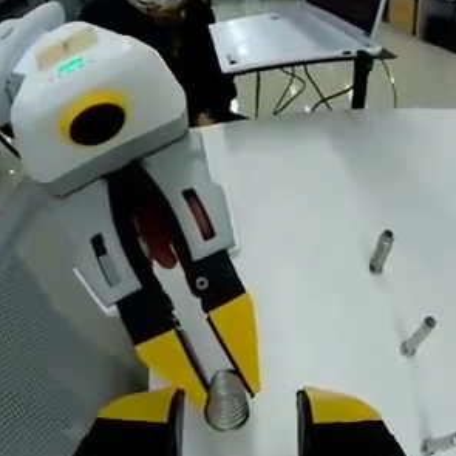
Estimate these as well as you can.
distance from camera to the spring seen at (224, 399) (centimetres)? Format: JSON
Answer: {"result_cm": 13.7}
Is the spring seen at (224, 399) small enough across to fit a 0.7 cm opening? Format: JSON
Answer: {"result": false}
